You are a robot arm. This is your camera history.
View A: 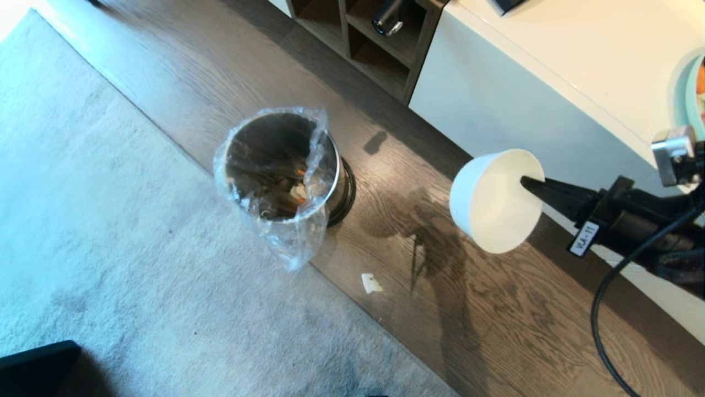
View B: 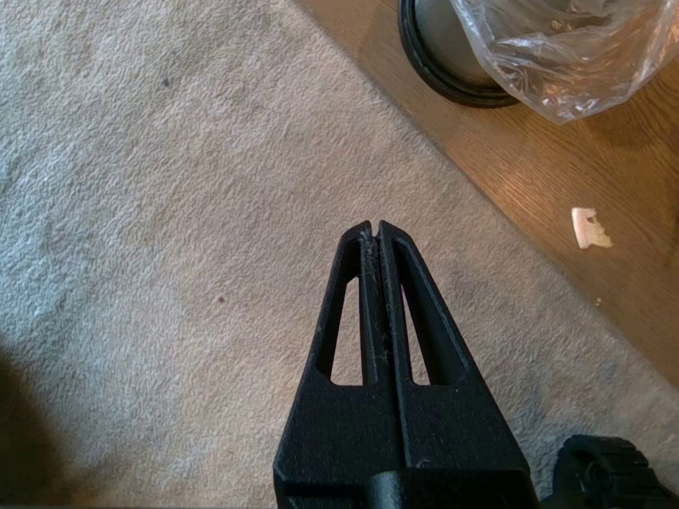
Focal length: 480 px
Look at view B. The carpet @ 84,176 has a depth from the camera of 24.0 inches.
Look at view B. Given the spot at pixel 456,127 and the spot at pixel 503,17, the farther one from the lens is the spot at pixel 456,127.
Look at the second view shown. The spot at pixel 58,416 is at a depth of 24.5 inches.
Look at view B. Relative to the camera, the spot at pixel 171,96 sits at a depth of 24.0 inches.
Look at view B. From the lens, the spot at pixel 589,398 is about 25.0 inches away.
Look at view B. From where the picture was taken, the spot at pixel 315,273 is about 24.4 inches away.
